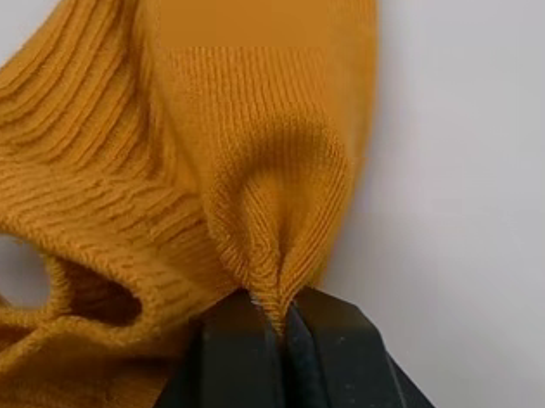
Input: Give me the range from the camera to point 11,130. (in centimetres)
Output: 9.7 centimetres
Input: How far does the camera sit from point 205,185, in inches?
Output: 3.7 inches
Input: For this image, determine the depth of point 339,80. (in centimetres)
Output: 10.8 centimetres
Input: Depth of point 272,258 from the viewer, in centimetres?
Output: 9.0 centimetres
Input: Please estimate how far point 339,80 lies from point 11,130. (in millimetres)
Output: 50 millimetres
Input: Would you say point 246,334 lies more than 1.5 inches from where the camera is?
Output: yep
